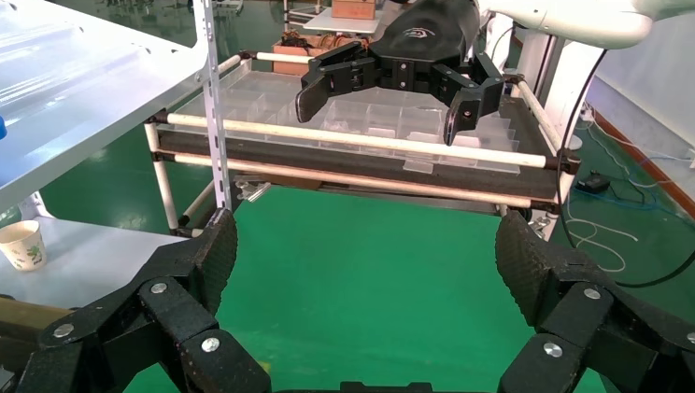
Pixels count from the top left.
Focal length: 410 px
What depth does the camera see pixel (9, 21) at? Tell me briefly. Close to 59.4 centimeters.
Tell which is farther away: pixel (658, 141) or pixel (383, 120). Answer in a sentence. Pixel (658, 141) is more distant.
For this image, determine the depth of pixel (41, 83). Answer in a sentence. Pixel (41, 83) sits about 50.3 centimeters away.
